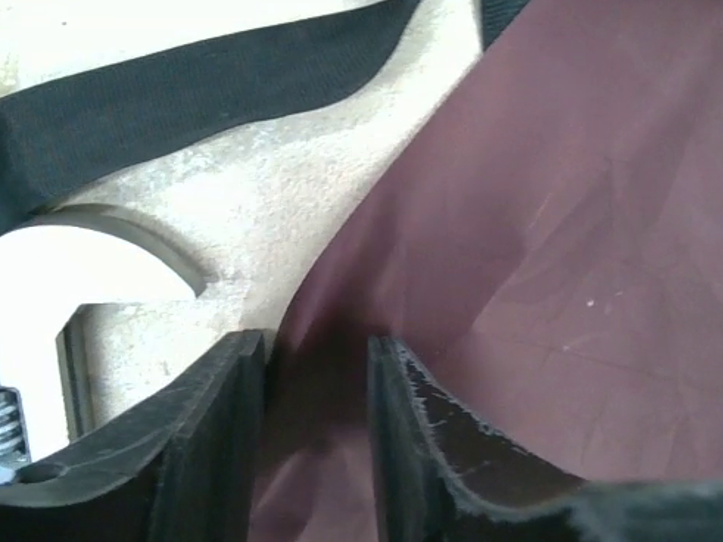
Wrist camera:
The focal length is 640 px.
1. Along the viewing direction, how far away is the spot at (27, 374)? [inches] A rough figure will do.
6 in
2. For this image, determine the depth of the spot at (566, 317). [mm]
155 mm
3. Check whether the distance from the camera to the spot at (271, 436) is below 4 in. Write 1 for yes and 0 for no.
0
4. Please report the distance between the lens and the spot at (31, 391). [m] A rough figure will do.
0.15 m
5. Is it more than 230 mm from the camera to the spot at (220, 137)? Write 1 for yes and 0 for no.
0
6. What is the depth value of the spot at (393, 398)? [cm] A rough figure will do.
11 cm
